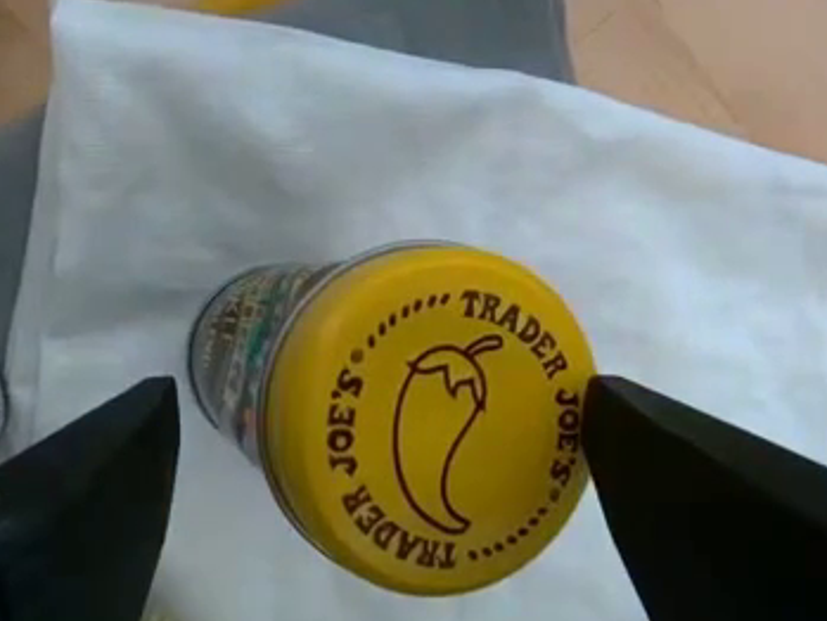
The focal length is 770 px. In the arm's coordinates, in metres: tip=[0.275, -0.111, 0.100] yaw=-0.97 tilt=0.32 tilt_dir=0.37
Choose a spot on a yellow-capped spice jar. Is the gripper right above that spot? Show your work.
Yellow-capped spice jar: at (444, 415)
Going straight down, the gripper lands at: (384, 417)
Gap right in the picture ≈ 0.005 m
Gap up in the picture ≈ 0.002 m
Picture right, in the arm's axes = (cos(yaw), sin(yaw)) = (cos(-0.97), sin(-0.97)) = (0.565, -0.825)
Picture up, in the arm's axes = (-sin(yaw), cos(yaw)) = (0.825, 0.565)
Move = gap right * picture right + gap up * picture up = 0.005 * (0.565, -0.825) + 0.002 * (0.825, 0.565) = (0.004, -0.003) m
New position = tip + move = (0.275, -0.111) + (0.004, -0.003) = (0.279, -0.114) m
Length of the move = sqrt(0.004^2 + (-0.003)^2) = 0.005 m
Lined up (within 0.02 m)? 0.005 < 0.02, so yes
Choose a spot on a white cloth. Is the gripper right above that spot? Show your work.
White cloth: at (264, 119)
Going straight down, the gripper lands at: (384, 417)
Gap right in the picture ≈ -0.016 m
Gap up in the picture ≈ 0.055 m
Picture right, in the arm's axes = (cos(yaw), sin(yaw)) = (cos(-0.97), sin(-0.97)) = (0.565, -0.825)
Picture up, in the arm's axes = (-sin(yaw), cos(yaw)) = (0.825, 0.565)
Move = gap right * picture right + gap up * picture up = -0.016 * (0.565, -0.825) + 0.055 * (0.825, 0.565) = (0.036, 0.044) m
New position = tip + move = (0.275, -0.111) + (0.036, 0.044) = (0.311, -0.067) m
Length of the move = sqrt(0.036^2 + 0.044^2) = 0.057 m
Lined up (within 0.02 m)? 0.057 >= 0.02, so no
